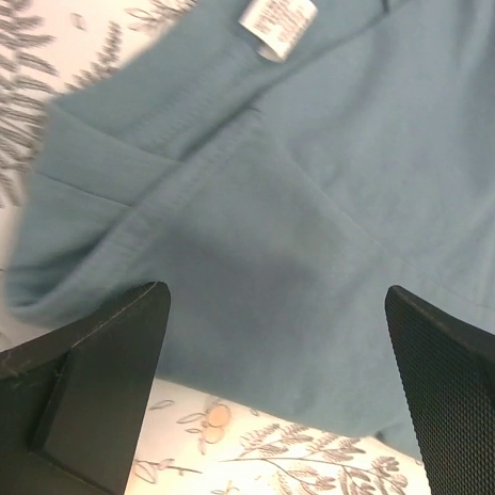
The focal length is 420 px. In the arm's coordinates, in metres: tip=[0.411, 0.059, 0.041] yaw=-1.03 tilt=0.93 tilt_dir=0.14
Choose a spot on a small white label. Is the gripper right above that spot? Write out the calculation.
Small white label: pixel (280, 14)
Going straight down, the gripper lands at: (248, 285)
Error right in the picture ≈ 0.006 m
Error up in the picture ≈ 0.103 m
Picture right, in the arm's axes = (cos(yaw), sin(yaw)) = (cos(-1.03), sin(-1.03)) = (0.515, -0.857)
Picture up, in the arm's axes = (-sin(yaw), cos(yaw)) = (0.857, 0.515)
Move = error right × picture right + error up × picture up = 0.006 × (0.515, -0.857) + 0.103 × (0.857, 0.515) = (0.091, 0.048) m
Goal = tip + move = (0.411, 0.059) + (0.091, 0.048) = (0.502, 0.107) m
Distance to move = √(0.091² + 0.048²) = 0.103 m
Lined up (within 0.02 m)? 0.103 ≥ 0.02, so no
